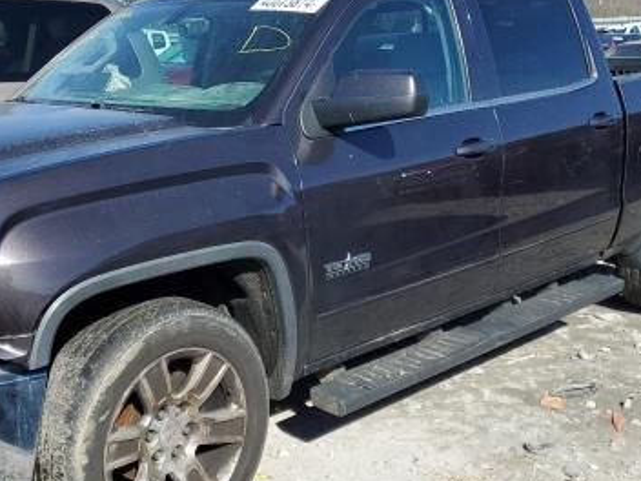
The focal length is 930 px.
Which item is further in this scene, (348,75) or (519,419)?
(519,419)

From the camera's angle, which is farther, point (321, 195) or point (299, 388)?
point (299, 388)

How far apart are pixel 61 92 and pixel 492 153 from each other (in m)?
1.88

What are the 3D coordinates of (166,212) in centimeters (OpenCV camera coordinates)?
(-47, -9, 281)

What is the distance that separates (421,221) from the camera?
3.71 metres

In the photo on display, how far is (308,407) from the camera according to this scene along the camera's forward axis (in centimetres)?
436

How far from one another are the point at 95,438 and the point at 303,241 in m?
1.00

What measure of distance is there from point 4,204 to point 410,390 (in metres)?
2.57

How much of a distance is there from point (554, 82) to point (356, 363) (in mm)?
1643

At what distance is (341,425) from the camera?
4159 mm

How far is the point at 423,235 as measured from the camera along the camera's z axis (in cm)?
374

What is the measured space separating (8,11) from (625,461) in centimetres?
481

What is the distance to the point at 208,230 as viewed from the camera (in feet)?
9.55

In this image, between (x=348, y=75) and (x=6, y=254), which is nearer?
(x=6, y=254)

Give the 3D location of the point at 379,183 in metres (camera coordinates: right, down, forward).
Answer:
(0.22, -0.21, 3.49)

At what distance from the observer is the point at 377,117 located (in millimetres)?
3283

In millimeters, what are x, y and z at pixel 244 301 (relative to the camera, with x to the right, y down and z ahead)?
(-270, 217, 3308)

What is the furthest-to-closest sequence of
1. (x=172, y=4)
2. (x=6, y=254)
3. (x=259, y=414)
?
(x=172, y=4) > (x=259, y=414) > (x=6, y=254)

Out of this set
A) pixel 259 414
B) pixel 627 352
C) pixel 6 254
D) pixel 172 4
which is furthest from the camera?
pixel 627 352

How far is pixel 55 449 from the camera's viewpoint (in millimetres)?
2642

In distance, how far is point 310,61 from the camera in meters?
3.42

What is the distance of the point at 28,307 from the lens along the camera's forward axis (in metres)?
2.48

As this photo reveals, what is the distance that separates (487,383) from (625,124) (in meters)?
1.49
